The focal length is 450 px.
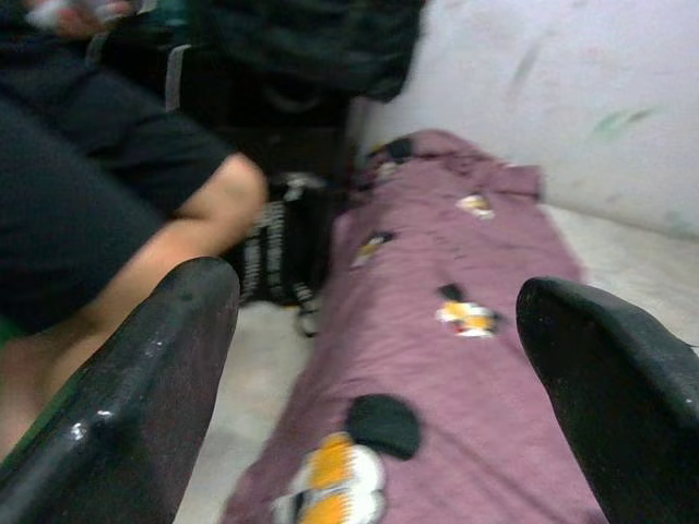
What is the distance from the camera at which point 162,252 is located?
500mm

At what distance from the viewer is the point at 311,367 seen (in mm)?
821

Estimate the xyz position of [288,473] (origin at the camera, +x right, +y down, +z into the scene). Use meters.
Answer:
(-0.079, 0.266, 0.560)

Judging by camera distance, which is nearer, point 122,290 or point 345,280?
point 122,290

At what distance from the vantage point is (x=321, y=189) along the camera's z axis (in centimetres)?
106.0

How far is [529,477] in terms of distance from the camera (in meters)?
0.457

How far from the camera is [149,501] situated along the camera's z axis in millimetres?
63

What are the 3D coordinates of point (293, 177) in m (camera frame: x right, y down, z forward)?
(-0.136, -0.200, 1.033)

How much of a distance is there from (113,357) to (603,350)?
0.074 m

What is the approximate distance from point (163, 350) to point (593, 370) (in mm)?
69

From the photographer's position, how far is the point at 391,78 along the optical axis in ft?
3.051

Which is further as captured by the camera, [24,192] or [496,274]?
[496,274]

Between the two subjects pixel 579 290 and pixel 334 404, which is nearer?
pixel 579 290

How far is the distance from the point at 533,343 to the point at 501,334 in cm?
62.6

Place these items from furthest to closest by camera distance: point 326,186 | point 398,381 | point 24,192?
point 326,186 > point 398,381 > point 24,192

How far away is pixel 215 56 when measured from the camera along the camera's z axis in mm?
912

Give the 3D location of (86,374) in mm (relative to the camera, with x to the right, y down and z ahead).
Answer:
(-36, 15, 60)

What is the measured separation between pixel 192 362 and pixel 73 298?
19.62 inches

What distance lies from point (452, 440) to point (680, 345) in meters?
0.461

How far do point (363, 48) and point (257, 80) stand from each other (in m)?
0.227

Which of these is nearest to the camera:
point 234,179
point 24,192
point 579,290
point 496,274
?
point 579,290

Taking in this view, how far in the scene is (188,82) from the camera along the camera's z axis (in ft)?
3.038

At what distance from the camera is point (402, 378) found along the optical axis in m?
0.561
